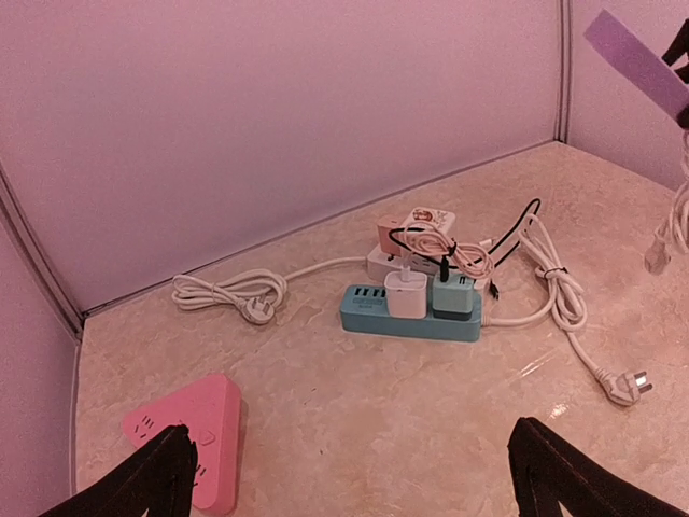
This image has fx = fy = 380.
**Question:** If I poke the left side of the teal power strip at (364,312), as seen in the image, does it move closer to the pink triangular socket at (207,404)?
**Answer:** No.

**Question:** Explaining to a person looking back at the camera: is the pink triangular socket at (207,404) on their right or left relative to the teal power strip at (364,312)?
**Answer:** Right.

